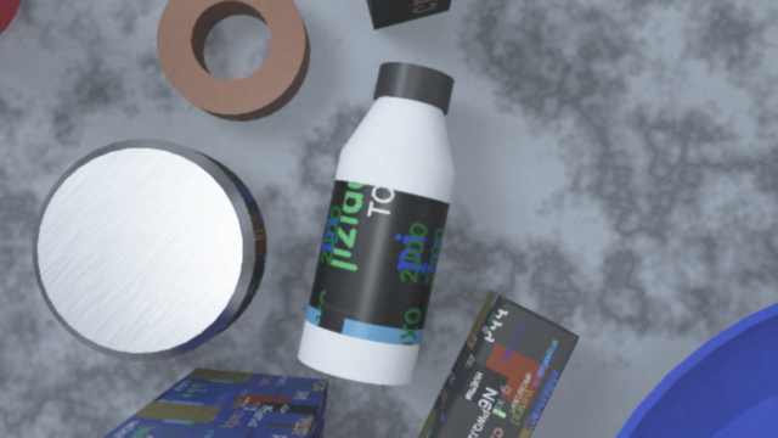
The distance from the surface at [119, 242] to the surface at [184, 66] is 7 centimeters.
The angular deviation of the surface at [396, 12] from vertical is 0°.
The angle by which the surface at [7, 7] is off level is 90°.
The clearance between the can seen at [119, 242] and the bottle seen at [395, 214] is 2 centimeters.
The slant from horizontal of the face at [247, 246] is 44°.
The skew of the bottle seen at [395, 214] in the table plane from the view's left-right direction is 78°.
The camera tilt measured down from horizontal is 89°.
